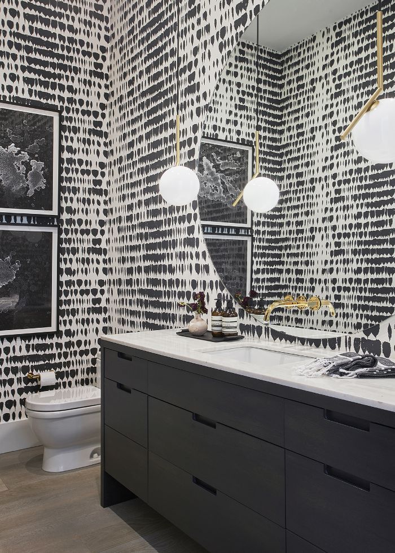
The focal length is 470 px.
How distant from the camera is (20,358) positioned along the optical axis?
327 centimetres

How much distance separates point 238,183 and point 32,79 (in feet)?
6.42

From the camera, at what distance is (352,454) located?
1196 millimetres

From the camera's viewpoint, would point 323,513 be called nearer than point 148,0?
Yes

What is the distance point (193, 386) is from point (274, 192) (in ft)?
3.02

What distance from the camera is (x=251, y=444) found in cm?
150

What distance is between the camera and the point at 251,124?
2.20m

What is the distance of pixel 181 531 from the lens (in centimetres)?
216

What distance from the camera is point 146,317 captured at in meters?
3.16

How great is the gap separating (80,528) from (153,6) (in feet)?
10.2

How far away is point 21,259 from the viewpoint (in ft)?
10.7

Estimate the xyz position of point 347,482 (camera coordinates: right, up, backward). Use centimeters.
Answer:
(39, -53, -121)

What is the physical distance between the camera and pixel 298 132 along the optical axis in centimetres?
198

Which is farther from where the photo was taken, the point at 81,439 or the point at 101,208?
the point at 101,208

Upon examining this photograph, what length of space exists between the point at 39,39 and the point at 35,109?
507 millimetres

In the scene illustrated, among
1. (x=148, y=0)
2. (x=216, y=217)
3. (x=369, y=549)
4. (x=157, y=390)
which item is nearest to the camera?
(x=369, y=549)

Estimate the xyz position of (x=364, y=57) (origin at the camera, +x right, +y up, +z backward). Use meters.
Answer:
(0.61, 0.79, -1.71)

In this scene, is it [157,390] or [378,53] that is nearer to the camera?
[378,53]

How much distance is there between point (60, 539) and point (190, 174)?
6.01ft

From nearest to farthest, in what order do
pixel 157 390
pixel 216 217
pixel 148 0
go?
pixel 157 390, pixel 216 217, pixel 148 0

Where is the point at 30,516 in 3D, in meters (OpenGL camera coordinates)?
(-0.81, -1.17, -2.30)

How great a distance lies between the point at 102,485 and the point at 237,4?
2.52 m

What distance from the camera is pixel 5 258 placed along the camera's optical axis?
3209 millimetres
